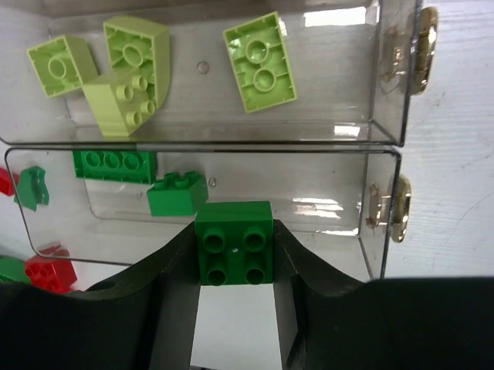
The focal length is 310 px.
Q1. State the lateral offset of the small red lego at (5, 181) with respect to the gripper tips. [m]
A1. Looks like 0.200m left.

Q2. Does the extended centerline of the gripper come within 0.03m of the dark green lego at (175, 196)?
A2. nope

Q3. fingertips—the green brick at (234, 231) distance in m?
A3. Distance is 0.024m.

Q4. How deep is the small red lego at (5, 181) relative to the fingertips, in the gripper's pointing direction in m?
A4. 0.088m in the pointing direction.

